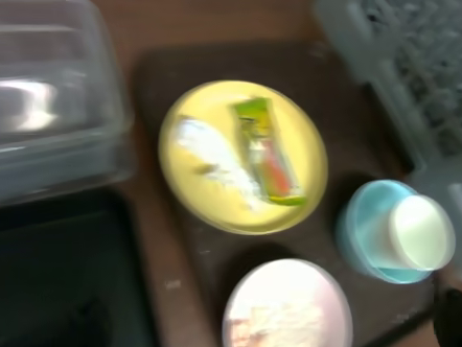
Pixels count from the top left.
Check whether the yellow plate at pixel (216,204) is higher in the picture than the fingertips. Yes.
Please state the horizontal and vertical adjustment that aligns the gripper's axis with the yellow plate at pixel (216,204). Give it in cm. Go 5.6 cm left and 10.3 cm down.
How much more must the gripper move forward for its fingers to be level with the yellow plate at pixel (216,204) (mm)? 247 mm along the approach axis.
